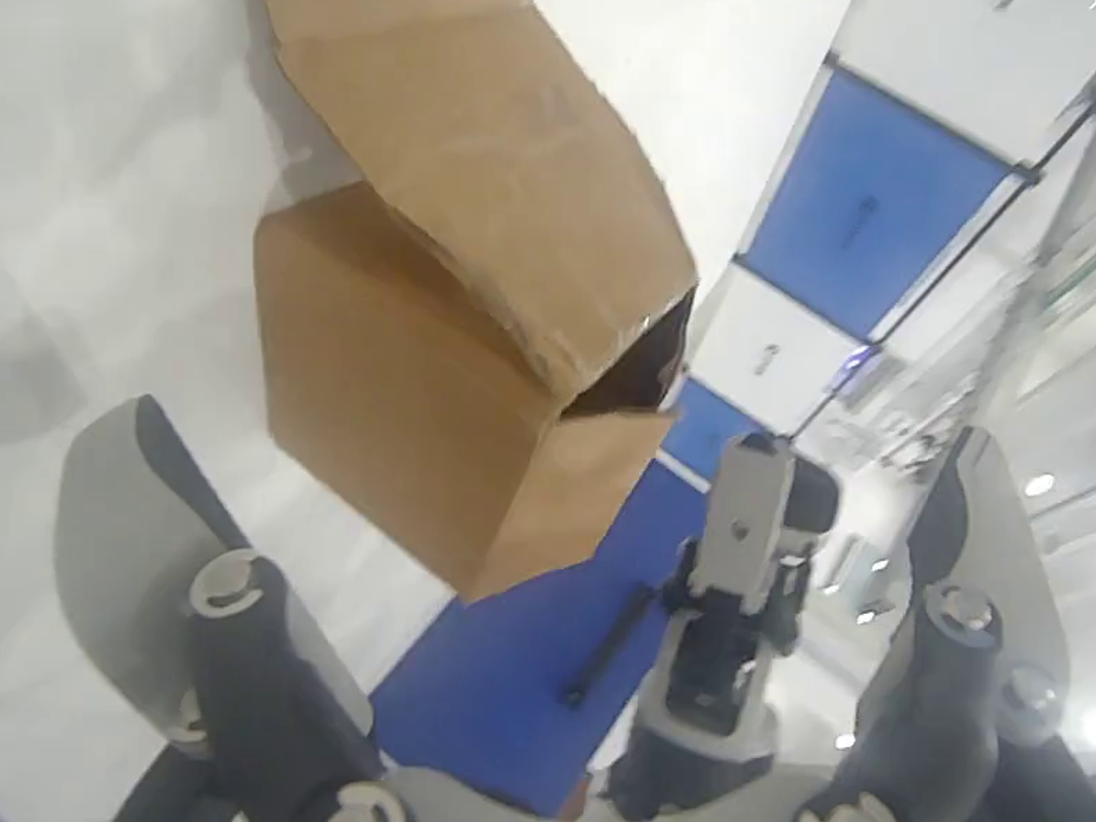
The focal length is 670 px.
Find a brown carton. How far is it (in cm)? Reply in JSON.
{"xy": [475, 318], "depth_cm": 14.2}
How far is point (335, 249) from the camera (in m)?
0.143
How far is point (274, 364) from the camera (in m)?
0.173
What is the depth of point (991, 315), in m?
6.023
